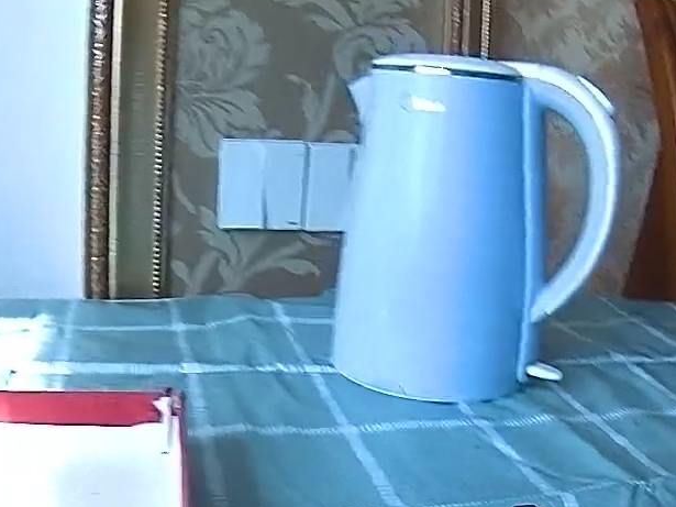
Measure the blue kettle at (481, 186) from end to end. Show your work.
Physical size: about 23.2 cm
Edge pixels: (466, 401), (490, 61)
Apparent size = sqrt((490 - 466)^2 + (401 - 61)^2) = 341 px
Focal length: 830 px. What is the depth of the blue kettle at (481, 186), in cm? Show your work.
Distance from the camera = focal length * physical size / apparent size = 830 * 23.2 / 341 = 56.5 cm
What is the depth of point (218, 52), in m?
0.780
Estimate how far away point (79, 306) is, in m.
0.734
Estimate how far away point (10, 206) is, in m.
0.821
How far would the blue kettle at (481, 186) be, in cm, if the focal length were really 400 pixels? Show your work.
Distance from the camera = focal length * physical size / apparent size = 400 * 23.2 / 341 = 27.2 cm
